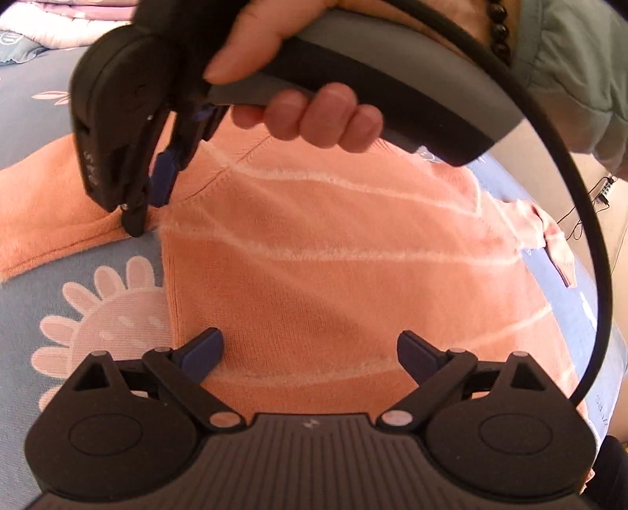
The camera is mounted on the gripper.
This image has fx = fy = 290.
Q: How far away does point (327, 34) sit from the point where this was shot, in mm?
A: 82 millimeters
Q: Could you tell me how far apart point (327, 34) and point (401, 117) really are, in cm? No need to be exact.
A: 4 centimeters
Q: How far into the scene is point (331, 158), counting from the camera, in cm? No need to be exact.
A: 30 centimeters
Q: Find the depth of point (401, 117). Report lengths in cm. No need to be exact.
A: 10 centimeters
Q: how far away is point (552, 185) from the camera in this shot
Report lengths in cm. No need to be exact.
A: 113 centimeters
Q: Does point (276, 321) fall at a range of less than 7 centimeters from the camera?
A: No
